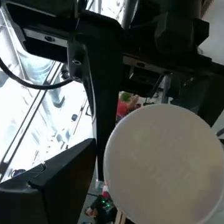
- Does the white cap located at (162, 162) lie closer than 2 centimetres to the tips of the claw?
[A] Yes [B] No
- [B]
